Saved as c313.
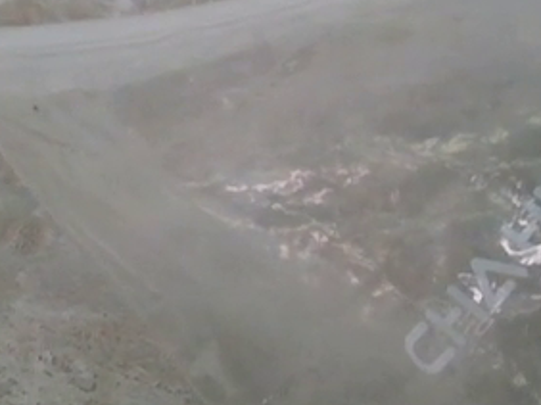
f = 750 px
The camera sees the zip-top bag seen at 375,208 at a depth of seven inches.
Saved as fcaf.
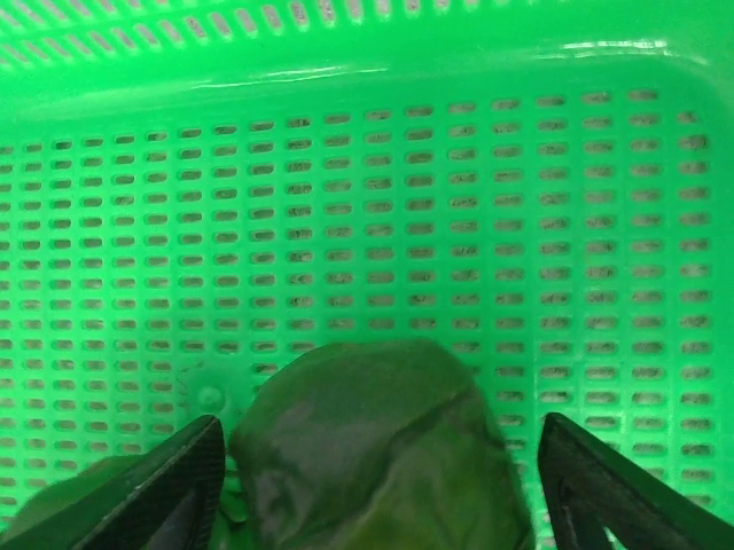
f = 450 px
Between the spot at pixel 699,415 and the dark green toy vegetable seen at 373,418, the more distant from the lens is the spot at pixel 699,415.
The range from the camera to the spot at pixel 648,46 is four inches.
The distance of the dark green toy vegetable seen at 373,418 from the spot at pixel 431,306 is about two inches.
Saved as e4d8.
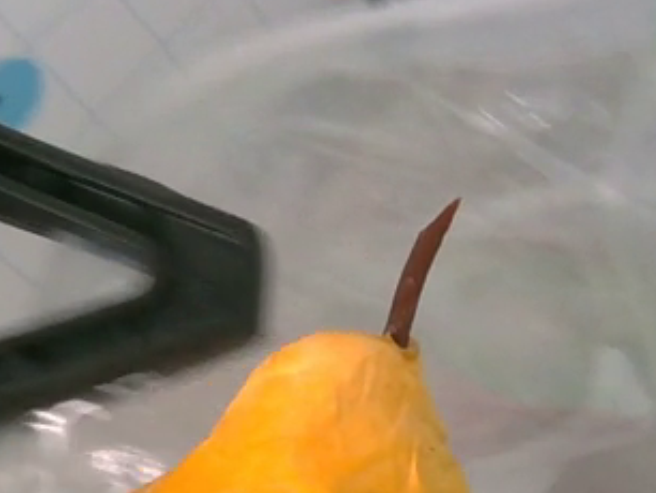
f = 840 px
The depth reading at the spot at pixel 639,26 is twenty-four inches.
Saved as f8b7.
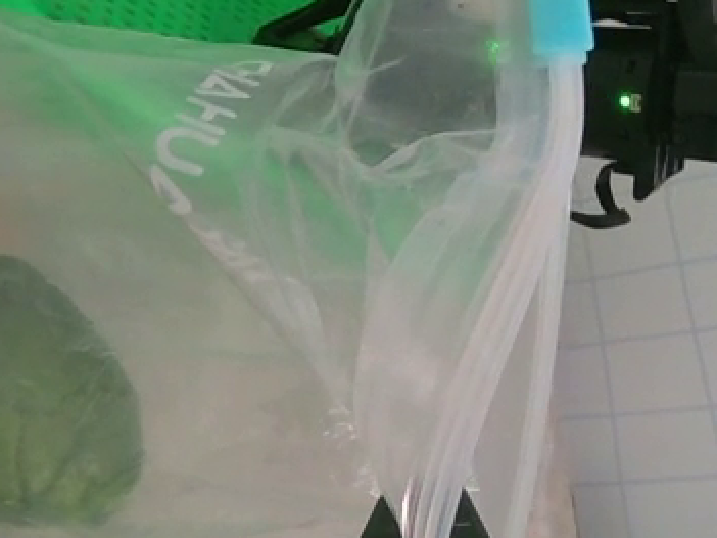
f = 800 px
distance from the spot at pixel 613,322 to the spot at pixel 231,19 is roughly nineteen inches
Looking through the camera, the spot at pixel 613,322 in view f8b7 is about thirty inches away.
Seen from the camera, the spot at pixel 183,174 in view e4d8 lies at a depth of thirty inches.
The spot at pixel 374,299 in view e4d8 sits twenty-three inches from the camera.
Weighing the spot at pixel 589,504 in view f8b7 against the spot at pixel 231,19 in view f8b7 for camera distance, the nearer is the spot at pixel 231,19 in view f8b7.
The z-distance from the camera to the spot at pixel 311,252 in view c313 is seven inches.
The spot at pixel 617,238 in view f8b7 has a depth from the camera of thirty inches.
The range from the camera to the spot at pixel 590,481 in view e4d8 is sixteen inches.
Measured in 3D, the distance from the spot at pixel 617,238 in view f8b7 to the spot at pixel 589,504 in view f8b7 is ten inches.
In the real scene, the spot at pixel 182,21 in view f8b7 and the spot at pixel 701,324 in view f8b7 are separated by twenty-one inches, point to point.
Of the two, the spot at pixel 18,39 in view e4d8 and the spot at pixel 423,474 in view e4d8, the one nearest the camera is the spot at pixel 423,474 in view e4d8.
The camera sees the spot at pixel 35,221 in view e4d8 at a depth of five inches.
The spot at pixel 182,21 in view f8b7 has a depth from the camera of seventeen inches.
